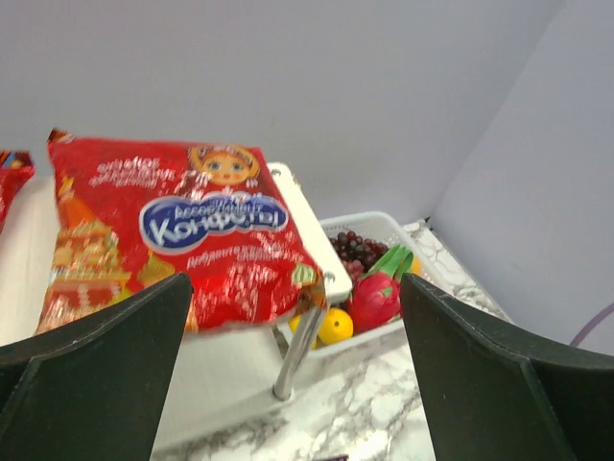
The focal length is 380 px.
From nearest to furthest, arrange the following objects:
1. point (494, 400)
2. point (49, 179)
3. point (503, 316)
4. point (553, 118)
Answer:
point (494, 400), point (49, 179), point (553, 118), point (503, 316)

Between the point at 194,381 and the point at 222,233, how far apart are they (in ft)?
1.08

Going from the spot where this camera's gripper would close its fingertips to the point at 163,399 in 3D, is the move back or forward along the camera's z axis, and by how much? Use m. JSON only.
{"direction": "back", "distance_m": 0.025}

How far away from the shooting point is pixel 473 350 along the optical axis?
0.08 meters

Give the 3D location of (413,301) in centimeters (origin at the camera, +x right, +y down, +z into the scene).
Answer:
(3.7, 2.4, 13.4)

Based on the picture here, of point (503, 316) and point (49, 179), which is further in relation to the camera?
point (503, 316)

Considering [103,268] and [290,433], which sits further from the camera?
[290,433]

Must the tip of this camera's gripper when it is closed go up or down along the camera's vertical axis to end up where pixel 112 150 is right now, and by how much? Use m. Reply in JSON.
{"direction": "up", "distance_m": 0.095}

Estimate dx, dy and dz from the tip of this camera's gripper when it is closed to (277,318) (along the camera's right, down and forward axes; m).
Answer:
(-0.018, 0.045, 0.138)

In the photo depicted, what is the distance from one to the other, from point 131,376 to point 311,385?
23.00 inches

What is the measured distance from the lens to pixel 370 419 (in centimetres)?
62.3

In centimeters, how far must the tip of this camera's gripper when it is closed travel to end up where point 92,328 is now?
7.5

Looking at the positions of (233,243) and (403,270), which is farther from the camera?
(403,270)

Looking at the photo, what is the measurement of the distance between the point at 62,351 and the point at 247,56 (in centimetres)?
48.4

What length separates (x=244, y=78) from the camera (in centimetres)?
50.6

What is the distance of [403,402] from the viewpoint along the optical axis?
656 mm

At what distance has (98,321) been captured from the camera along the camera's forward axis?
0.314 ft

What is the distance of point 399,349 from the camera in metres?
0.73

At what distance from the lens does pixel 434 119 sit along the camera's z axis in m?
0.75

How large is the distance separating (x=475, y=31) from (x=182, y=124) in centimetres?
50.7

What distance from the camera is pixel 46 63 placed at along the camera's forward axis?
0.39 meters

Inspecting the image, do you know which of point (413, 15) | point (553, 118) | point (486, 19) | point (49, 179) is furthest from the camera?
point (553, 118)

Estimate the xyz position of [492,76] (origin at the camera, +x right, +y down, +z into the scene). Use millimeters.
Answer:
(360, -311, 731)

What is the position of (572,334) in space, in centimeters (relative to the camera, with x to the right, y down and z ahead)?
(54.8, 20.7, 77.4)

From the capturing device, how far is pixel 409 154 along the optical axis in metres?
0.80

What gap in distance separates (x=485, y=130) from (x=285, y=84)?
1.784 feet

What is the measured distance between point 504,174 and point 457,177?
0.13 m
